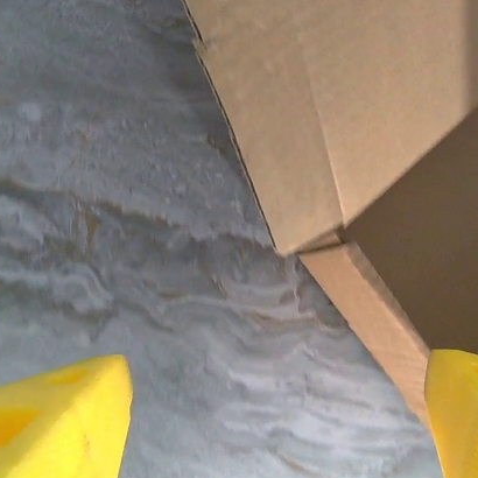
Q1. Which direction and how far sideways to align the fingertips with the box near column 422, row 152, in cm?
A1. Right 7.6 cm

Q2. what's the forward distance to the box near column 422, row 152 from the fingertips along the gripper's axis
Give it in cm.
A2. About 15.7 cm

